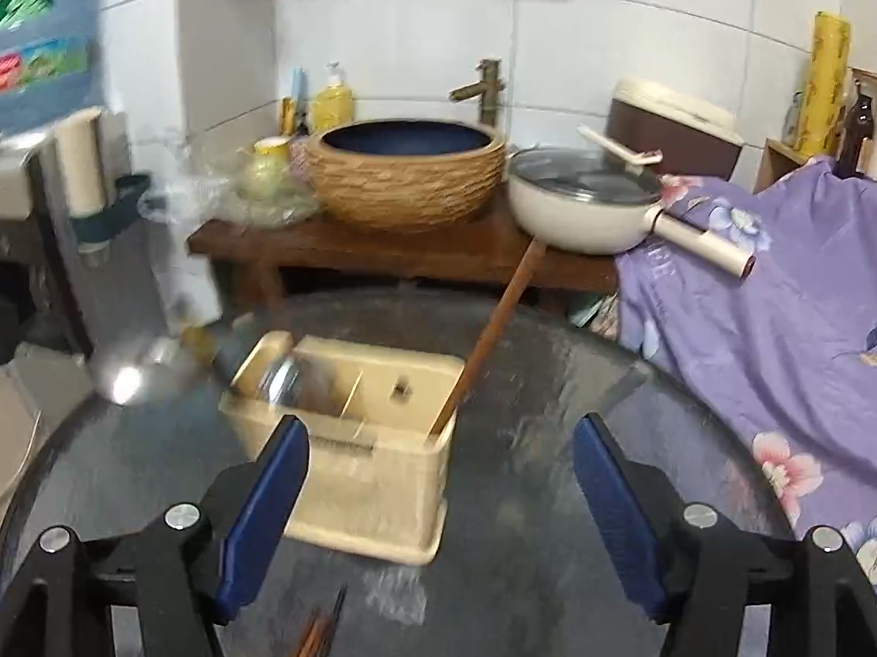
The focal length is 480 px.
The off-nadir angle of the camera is 54°.
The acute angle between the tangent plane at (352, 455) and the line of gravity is 3°.
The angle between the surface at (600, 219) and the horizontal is 84°.
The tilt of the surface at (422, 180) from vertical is 3°.
